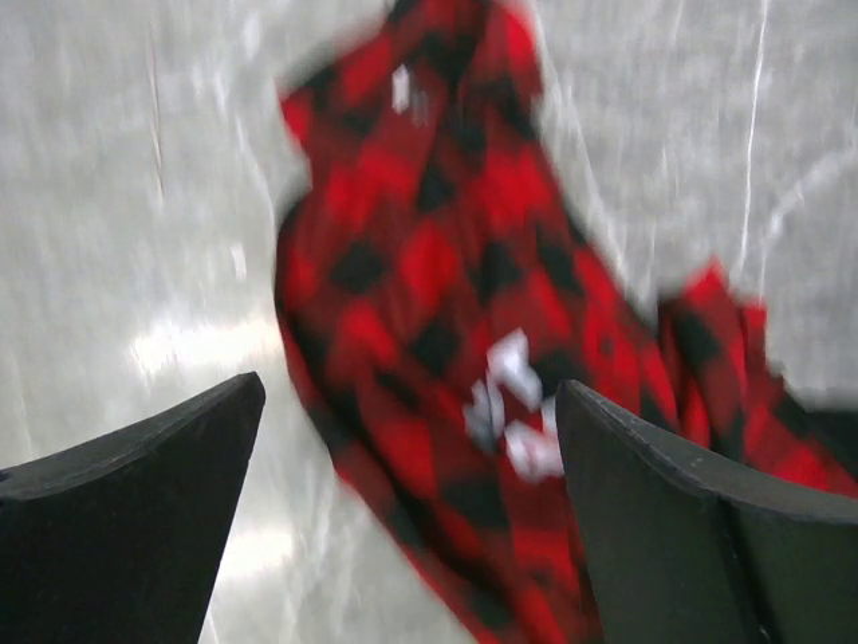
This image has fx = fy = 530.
**Question:** how much further does the gripper need to advance to be level with the shirt located at (443, 309)
Measure in cm.
**Answer:** 14.4 cm.

**Question:** is the shirt located at (443, 309) more right than the gripper fingers
**Answer:** Yes.

